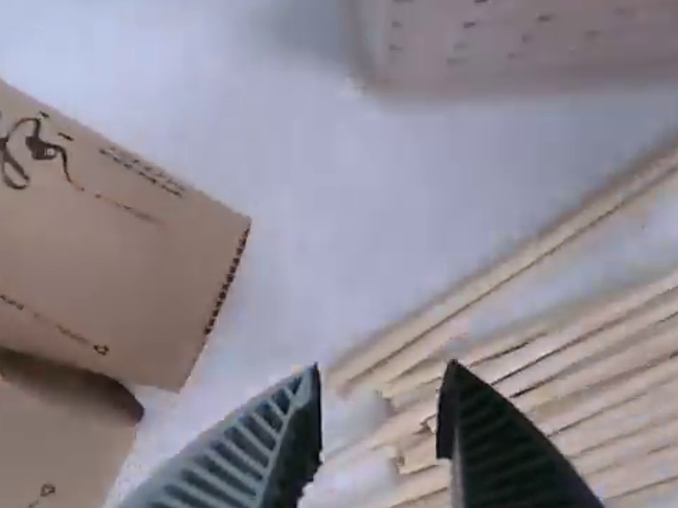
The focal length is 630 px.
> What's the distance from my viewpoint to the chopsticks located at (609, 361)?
7.6 inches
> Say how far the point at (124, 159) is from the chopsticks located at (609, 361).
6.1 inches
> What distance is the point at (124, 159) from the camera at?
6.4 inches
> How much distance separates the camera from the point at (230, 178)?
8.0 inches
